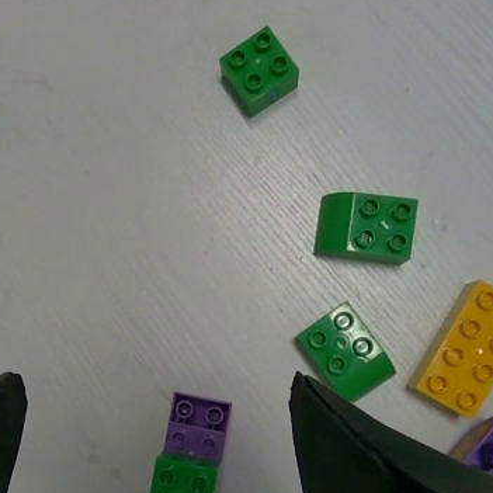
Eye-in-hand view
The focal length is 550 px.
Would a gripper moving from the green lego @ (x=259, y=72) to the small green four-stud plastic brick @ (x=340, y=346) need to go rightward in the frame?
Answer: yes
In an unmirrored copy of the camera image, which side of the small green four-stud plastic brick @ (x=340, y=346) would the green lego @ (x=259, y=72) appear on: left or right?
Answer: left
